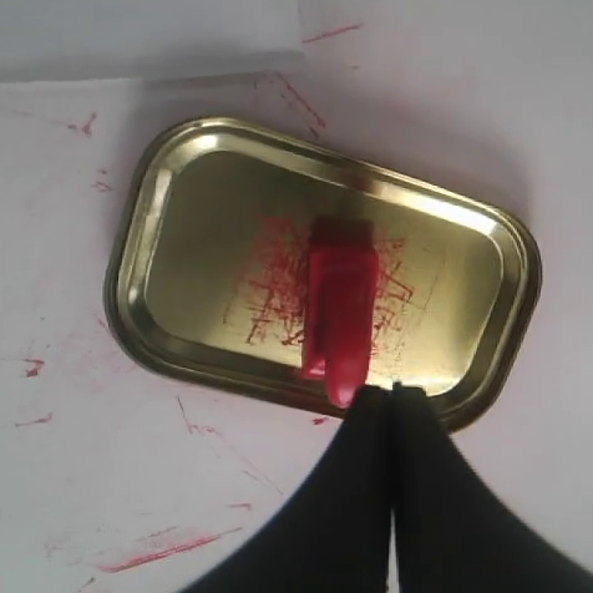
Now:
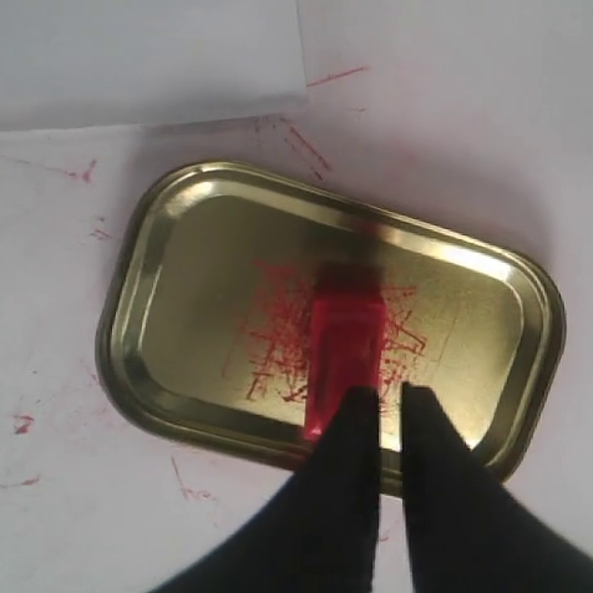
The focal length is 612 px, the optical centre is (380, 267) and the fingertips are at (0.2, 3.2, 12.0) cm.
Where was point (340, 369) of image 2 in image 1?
[336, 318]
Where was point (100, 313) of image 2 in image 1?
[106, 263]
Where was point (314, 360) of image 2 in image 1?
[312, 309]
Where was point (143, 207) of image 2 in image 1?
[146, 161]
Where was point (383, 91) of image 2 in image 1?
[375, 50]
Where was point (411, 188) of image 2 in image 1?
[402, 145]
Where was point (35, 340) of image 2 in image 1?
[42, 288]
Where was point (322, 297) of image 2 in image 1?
[318, 249]
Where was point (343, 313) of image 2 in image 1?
[338, 264]
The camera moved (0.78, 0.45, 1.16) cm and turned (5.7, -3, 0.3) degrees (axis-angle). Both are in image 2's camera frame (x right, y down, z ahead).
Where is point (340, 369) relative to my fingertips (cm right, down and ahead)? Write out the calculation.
In image 1: (336, 318)
Lens distortion: small
Corrected for the turn = (336, 318) rotated by (-5.7, 3, -0.3) degrees = (368, 380)
Disparity in x = 368 - 340 = 28 px
Pixels from centre = 368 - 380 = -12 px
Depth = (focal length * move right - pixels from centre * move ahead) / disparity = (612 * 0.78 - (-12) * 1.16) / 28 = (477.36 - (-13.92)) / 28 = 491.28 / 28 = 17.5 cm
Right of the camera = (x - centre x) * depth / focal length = (340 - 380) * 17.5 / 612 = -1.1 cm
Down from the camera = (y - centre y) * depth / focal length = (369 - 267) * 17.5 / 612 = 2.9 cm
Offset = (right, down, depth) - fingertips = (-1.1, 2.9, 17.5) - (0.2, 3.2, 12.0) = (-1.3, -0.3, 5.5) cm
Between the fingers? no
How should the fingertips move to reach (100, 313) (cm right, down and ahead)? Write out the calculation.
In image 1: (106, 263)
Lens distortion: small
Corrected for the turn = (106, 263) rotated by (-5.7, 3, -0.3) degrees = (143, 325)
Disparity in x = 143 - 100 = 43 px
Pixels from centre = 143 - 380 = -237 px
Depth = (focal length * move right - pixels from centre * move ahead) / disparity = (612 * 0.78 - (-237) * 1.16) / 43 = (477.36 - (-274.92)) / 43 = 752.28 / 43 = 17.5 cm
Right of the camera = (x - centre x) * depth / focal length = (100 - 380) * 17.5 / 612 = -8.0 cm
Down from the camera = (y - centre y) * depth / focal length = (313 - 267) * 17.5 / 612 = 1.3 cm
Offset = (right, down, depth) - fingertips = (-8.0, 1.3, 17.5) - (0.2, 3.2, 12.0) = (-8.2, -1.9, 5.5) cm
Between the fingers? no
